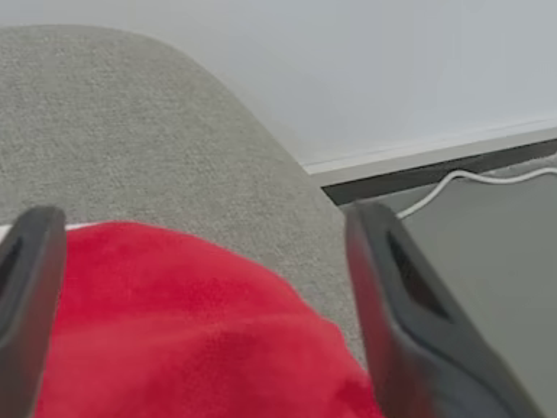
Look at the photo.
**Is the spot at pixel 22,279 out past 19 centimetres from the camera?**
No

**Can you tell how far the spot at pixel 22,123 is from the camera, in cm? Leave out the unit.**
29.7

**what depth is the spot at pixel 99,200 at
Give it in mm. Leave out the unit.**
278

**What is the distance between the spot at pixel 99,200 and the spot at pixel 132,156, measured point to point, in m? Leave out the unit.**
0.040

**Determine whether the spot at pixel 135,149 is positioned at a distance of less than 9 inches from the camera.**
No

